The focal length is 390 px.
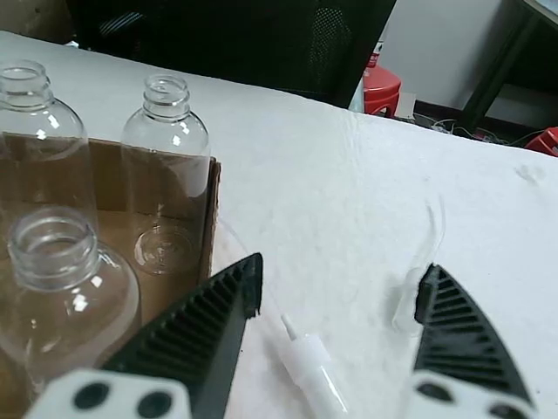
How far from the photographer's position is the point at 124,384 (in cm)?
7.1

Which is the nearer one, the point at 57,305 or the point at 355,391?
the point at 57,305

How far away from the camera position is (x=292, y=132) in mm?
370

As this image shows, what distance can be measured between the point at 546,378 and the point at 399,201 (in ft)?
0.509

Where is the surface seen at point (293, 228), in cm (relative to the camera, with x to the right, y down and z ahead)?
(0.4, 1.3, 28.0)

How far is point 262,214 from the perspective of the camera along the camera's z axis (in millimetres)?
284

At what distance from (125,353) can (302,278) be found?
0.566ft

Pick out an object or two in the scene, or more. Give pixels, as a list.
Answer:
- clear bottles [165, 130]

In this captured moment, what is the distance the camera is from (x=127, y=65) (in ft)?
1.301

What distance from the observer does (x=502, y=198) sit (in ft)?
1.184

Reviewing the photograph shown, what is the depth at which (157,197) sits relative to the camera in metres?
0.188

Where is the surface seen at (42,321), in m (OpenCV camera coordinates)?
(-0.065, 0.030, 0.105)

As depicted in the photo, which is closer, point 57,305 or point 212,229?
point 57,305

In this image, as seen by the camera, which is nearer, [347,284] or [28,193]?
[28,193]

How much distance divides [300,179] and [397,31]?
63.07 inches

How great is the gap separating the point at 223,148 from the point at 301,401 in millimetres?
209

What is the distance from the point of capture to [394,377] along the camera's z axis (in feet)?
0.699

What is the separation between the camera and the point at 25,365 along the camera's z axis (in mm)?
110
